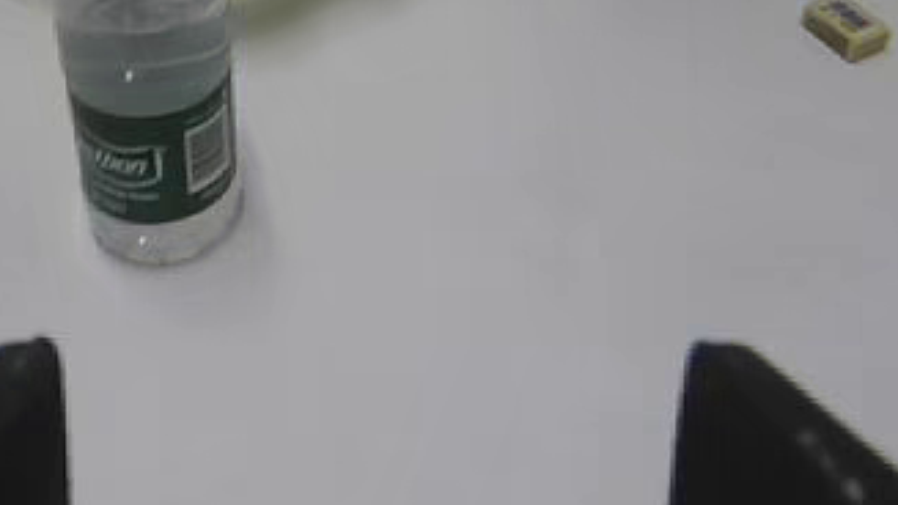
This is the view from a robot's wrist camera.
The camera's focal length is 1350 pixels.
<question>my fingertips and the bottle at (144,31): how far apart?
Options: 213 mm | 324 mm</question>
<answer>324 mm</answer>
